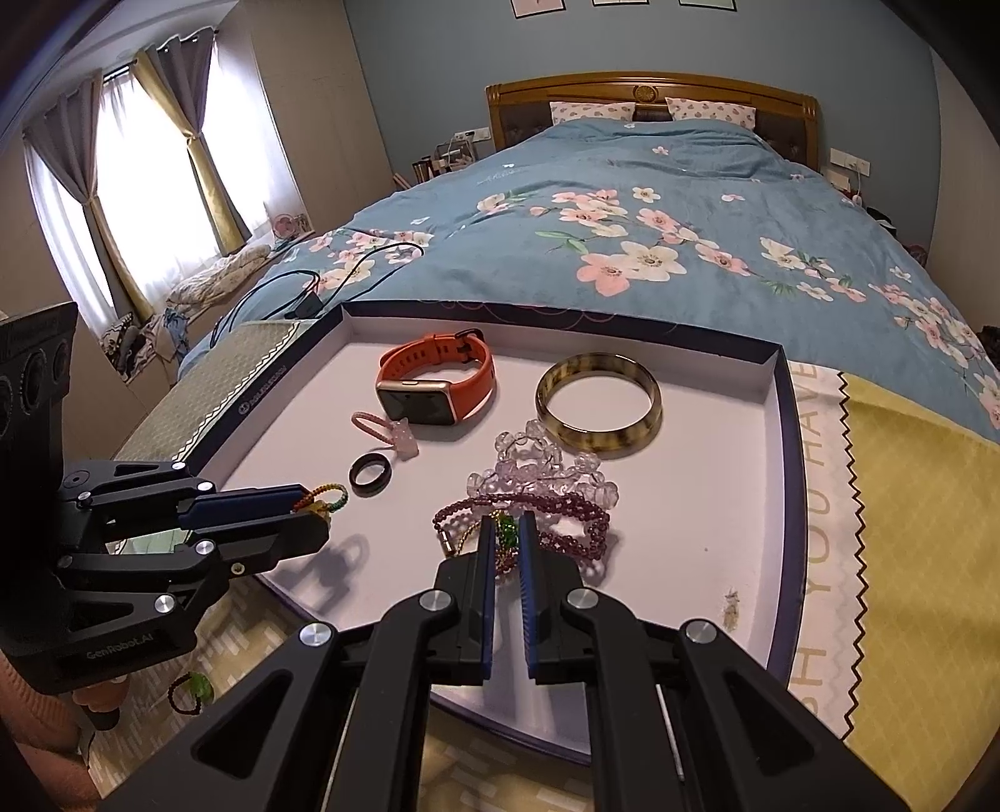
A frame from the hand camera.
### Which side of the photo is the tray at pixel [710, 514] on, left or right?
Right

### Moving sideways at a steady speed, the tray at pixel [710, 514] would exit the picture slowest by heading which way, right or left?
Left

